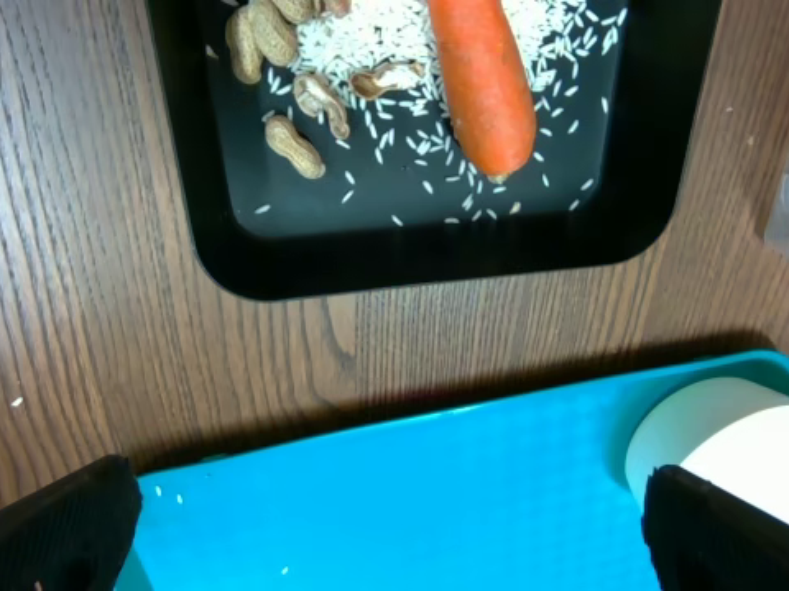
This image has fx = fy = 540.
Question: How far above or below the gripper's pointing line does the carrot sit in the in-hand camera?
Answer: 0.061 m up.

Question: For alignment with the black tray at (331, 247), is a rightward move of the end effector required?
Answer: No.

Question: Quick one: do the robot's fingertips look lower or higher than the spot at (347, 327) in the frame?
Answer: Lower.

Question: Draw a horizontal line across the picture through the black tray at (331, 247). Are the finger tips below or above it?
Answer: Below.

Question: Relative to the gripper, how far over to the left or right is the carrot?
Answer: 0.032 m to the right.

